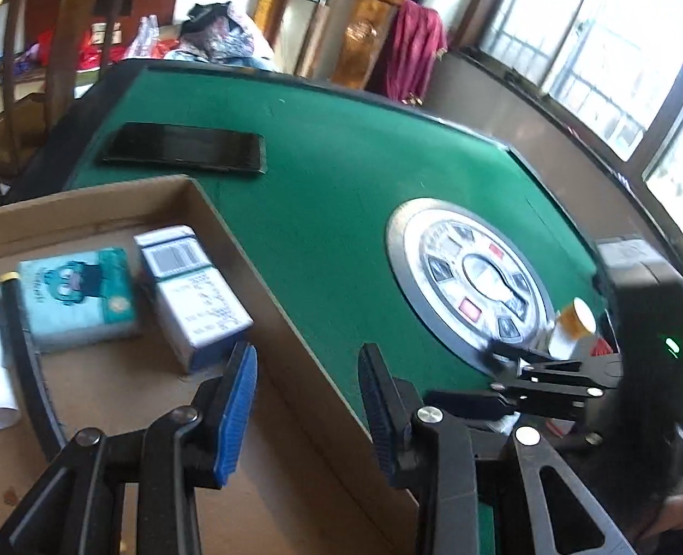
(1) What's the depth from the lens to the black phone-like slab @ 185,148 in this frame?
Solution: 273mm
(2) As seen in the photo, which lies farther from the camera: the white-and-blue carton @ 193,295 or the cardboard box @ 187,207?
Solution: the cardboard box
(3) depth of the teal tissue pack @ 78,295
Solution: 134mm
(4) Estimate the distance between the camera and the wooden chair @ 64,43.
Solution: 393mm
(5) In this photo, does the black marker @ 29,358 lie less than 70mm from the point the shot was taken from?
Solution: no
